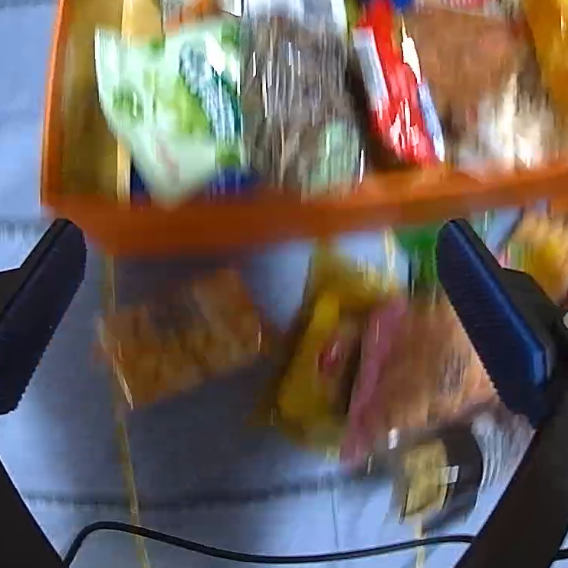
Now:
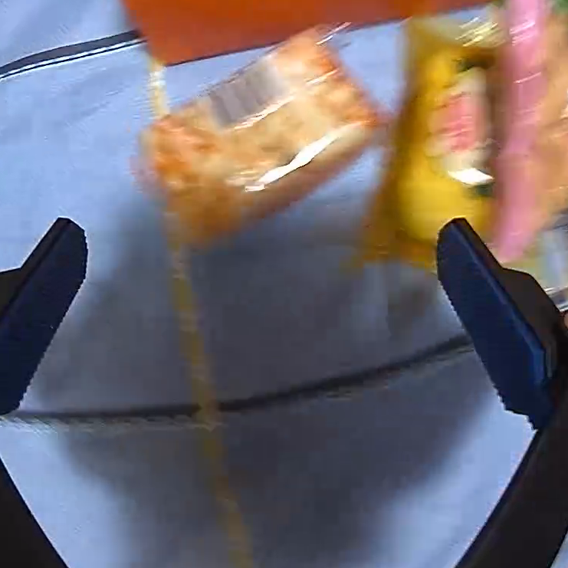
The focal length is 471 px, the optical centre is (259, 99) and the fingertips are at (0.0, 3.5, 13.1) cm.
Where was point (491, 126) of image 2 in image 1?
[354, 363]
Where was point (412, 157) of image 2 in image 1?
[295, 367]
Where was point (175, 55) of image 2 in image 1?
[128, 255]
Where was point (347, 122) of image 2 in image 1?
[247, 345]
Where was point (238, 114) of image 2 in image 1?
[170, 329]
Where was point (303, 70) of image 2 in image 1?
[223, 304]
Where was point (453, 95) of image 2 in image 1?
[332, 336]
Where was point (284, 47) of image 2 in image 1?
[212, 282]
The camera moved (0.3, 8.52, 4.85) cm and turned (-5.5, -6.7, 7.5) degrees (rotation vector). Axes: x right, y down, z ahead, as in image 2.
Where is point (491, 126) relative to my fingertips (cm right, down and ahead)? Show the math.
Match in image 1: (354, 363)
Lens distortion: too large to triangulate
Estimated depth ≈ 14.2 cm
Right of the camera ≈ 7.7 cm
Down from the camera ≈ 0.9 cm
From the fingertips = (right, down, depth) - fingertips = (7.7, 0.9, 14.2) - (0.0, 3.5, 13.1) = (7.7, -2.6, 1.1) cm
Between the fingers? no
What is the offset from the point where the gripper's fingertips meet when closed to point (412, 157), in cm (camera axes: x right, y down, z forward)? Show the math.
Match in image 1: (295, 367)
Lens distortion: too large to triangulate
Estimated depth ≈ 15.4 cm
Right of the camera ≈ 5.2 cm
Down from the camera ≈ 2.0 cm
From the fingertips = (right, down, depth) - fingertips = (5.2, 2.0, 15.4) - (0.0, 3.5, 13.1) = (5.2, -1.5, 2.3) cm
Between the fingers? no
